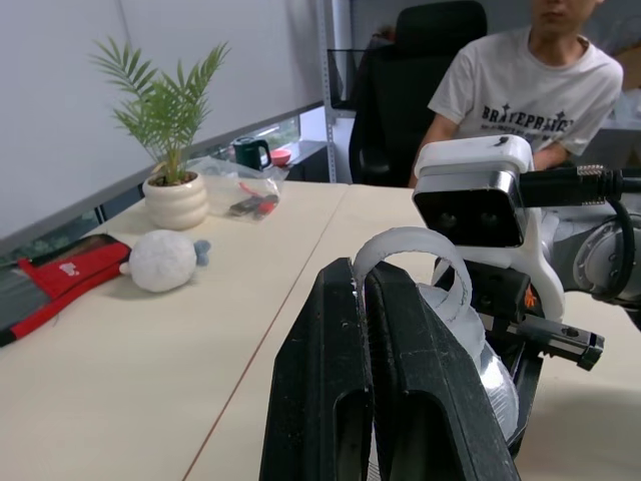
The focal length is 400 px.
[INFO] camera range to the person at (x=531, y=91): 105.0cm
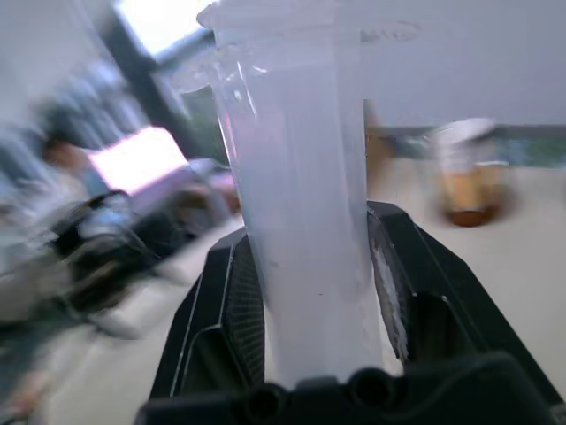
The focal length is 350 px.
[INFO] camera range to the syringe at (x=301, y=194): 8.2cm
